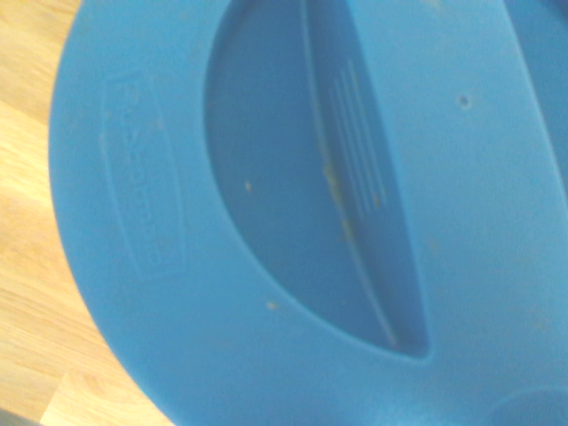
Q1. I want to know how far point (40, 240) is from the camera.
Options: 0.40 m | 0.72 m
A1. 0.40 m

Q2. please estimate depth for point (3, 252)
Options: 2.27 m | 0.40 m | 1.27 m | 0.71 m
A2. 0.40 m

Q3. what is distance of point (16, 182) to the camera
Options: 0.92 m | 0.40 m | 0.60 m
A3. 0.40 m

